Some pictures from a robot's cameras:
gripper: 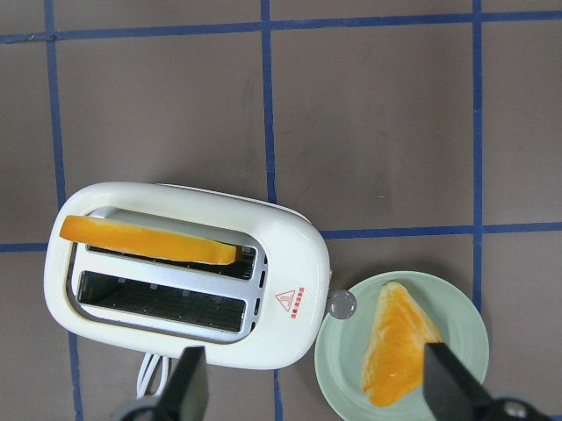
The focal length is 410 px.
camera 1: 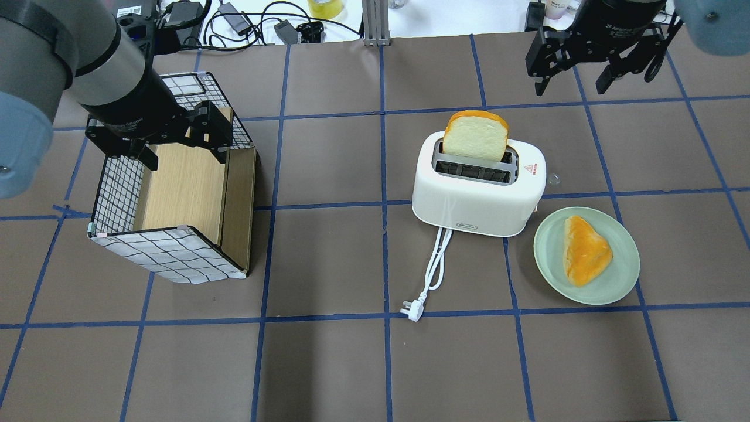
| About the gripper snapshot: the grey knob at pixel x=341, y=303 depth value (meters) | 0.336 |
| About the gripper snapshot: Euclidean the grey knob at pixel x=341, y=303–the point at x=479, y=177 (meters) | 0.251 |
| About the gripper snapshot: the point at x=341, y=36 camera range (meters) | 0.458 |
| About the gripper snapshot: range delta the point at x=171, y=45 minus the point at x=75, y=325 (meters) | 0.145 |
